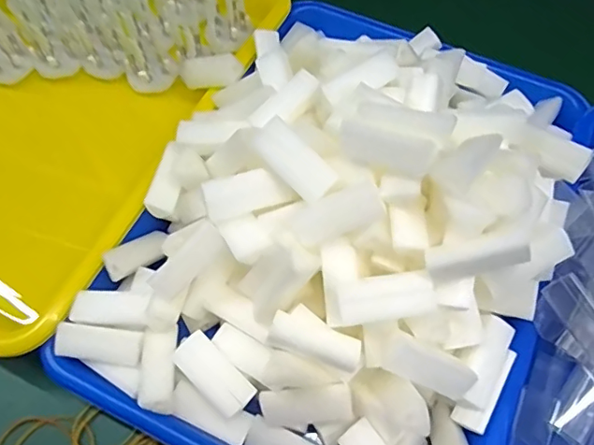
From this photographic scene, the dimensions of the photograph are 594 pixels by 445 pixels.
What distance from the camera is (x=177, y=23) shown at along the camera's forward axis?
1.404 ft

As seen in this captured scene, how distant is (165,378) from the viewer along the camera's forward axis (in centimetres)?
27.6

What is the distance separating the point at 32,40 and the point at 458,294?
35.0cm

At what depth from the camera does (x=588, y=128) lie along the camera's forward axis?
1.214ft

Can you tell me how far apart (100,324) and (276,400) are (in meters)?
0.10

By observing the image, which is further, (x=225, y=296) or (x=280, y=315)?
(x=225, y=296)

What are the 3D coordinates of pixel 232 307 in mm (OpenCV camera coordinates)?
(-35, 46, 293)

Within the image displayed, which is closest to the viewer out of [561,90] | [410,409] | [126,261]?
[410,409]

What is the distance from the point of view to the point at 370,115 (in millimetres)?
260

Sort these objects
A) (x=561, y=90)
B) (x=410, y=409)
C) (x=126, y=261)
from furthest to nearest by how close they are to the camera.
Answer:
1. (x=561, y=90)
2. (x=126, y=261)
3. (x=410, y=409)

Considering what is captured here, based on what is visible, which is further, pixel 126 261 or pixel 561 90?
pixel 561 90

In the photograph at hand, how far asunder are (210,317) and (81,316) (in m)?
0.07

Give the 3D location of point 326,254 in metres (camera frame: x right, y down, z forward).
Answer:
(0.015, 0.016, 0.273)

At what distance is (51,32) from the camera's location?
0.42 metres

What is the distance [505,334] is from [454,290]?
0.167 feet

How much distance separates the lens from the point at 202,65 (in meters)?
0.37

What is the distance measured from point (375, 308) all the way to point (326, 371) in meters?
0.04

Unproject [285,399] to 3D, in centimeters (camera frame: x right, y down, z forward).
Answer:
(-0.6, 9.1, 27.6)

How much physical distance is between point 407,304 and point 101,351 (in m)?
0.17

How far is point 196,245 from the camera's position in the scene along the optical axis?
27.8cm

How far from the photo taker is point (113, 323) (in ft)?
0.97

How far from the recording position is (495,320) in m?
0.28

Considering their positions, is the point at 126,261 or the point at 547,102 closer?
the point at 126,261
